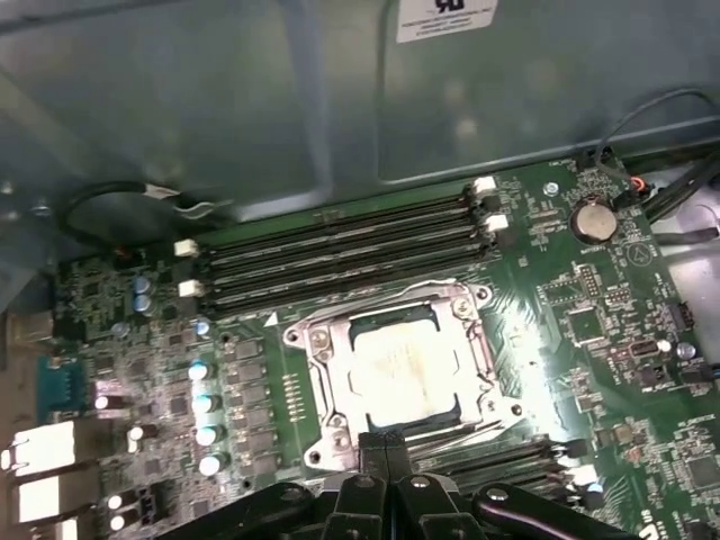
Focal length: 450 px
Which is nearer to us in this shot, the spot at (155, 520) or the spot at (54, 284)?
the spot at (155, 520)

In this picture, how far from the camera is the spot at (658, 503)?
19.4 centimetres

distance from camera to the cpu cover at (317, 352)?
20.8 centimetres

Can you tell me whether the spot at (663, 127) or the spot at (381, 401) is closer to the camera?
the spot at (381, 401)

